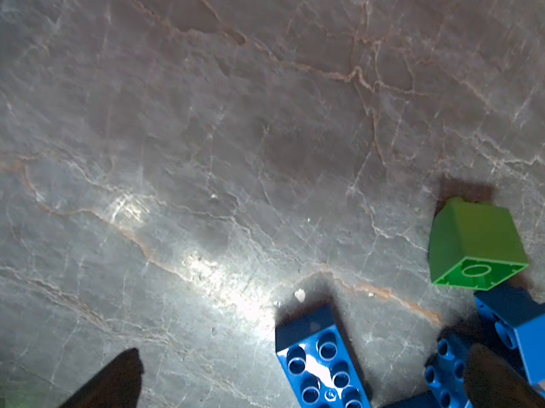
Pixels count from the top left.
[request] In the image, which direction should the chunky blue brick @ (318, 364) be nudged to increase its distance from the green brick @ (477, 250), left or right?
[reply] left
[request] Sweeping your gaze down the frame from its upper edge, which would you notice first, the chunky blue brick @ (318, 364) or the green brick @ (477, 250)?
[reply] the green brick
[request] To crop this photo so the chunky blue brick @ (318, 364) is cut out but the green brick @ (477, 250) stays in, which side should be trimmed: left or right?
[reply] left
